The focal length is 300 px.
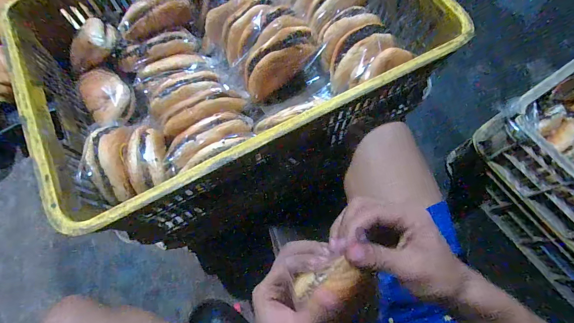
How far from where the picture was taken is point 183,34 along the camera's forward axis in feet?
1.761

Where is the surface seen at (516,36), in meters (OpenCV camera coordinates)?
(0.547, -0.298, 0.703)

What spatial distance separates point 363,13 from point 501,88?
0.481m

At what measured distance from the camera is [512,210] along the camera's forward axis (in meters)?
0.672

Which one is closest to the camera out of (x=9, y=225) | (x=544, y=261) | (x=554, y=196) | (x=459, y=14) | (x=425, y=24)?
(x=459, y=14)

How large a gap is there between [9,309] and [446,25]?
1.109 m

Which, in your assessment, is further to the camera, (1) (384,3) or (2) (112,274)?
(2) (112,274)

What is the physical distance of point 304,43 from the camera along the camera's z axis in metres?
0.511

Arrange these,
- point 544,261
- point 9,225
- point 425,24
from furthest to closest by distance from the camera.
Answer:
point 9,225
point 544,261
point 425,24

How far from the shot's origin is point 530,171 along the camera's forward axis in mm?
561

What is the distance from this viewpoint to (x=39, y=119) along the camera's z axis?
0.395 meters

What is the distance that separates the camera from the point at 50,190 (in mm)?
352

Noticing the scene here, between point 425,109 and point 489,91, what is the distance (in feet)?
0.507

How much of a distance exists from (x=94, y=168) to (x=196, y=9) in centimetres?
35.5

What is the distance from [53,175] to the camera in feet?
1.192

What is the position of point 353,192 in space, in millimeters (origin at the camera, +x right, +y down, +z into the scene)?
(101, 47, 445)

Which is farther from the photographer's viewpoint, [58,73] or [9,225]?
[9,225]

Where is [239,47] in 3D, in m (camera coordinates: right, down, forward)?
(-0.085, -0.203, 0.528)

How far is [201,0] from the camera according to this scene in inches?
22.45

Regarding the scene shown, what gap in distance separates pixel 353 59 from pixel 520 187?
0.437 m

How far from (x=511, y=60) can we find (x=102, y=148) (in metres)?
0.900

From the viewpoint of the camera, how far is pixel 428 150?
0.836m

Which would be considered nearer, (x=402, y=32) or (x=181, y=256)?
(x=402, y=32)
